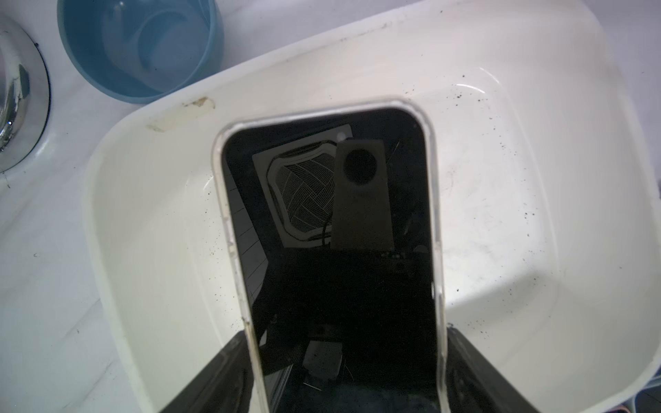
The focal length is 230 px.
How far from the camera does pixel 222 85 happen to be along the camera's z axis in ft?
0.458

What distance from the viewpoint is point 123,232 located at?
0.522 feet

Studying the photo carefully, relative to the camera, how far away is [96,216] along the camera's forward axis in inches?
5.71

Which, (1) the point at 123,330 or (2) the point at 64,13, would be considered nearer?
(1) the point at 123,330

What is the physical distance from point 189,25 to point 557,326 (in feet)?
1.353

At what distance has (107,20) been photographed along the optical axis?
19.3 cm

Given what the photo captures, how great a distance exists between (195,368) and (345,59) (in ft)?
0.817

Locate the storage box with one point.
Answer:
(501,179)

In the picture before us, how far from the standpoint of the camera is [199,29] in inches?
8.15

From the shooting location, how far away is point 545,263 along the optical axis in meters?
0.226

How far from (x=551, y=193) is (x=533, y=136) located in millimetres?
54

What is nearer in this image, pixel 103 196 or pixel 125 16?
pixel 103 196

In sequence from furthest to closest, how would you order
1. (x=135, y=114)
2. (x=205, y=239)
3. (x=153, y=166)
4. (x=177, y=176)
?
(x=205, y=239), (x=177, y=176), (x=153, y=166), (x=135, y=114)

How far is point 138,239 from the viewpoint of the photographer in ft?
0.556

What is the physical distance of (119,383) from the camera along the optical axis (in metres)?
0.227

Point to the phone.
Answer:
[332, 286]

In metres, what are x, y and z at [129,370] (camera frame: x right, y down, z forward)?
(-0.134, 0.097, 0.147)

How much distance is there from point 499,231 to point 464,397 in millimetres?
193

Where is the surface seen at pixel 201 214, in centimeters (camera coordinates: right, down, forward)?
(-13.1, 0.7, 21.9)
